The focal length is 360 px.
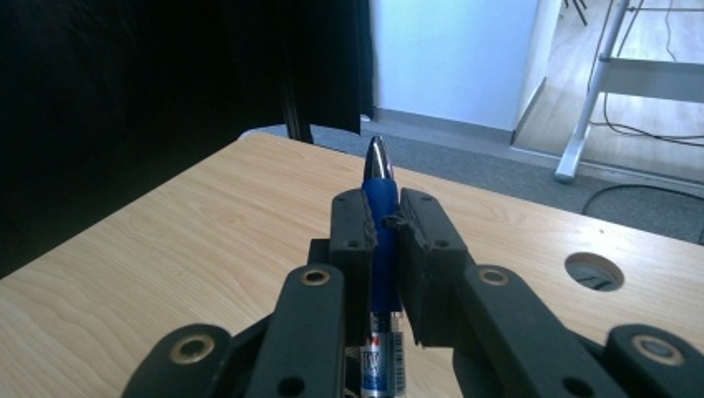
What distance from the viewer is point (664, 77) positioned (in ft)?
4.596

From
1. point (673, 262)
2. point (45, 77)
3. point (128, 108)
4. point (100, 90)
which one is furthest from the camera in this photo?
point (128, 108)

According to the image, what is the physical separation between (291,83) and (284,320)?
1604 mm

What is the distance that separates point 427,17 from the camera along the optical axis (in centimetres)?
166.5

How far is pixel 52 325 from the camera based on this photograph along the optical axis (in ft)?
1.154

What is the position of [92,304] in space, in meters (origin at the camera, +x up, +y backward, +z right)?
(-0.109, -0.369, -0.267)

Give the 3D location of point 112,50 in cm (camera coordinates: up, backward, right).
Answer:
(42.6, -102.8, -68.7)

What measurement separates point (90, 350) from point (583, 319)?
44.0cm

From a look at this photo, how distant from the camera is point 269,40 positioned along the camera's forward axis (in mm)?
1482

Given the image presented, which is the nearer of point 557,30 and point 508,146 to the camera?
point 508,146

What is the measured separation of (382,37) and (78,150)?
1422 mm

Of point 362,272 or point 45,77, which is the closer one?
point 362,272

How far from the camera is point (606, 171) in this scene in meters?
1.529

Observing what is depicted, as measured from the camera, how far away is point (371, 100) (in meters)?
2.060

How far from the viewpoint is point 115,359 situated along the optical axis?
31.6 centimetres

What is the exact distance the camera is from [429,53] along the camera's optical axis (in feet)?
5.764

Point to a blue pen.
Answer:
[381,216]

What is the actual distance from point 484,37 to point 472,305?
1780mm
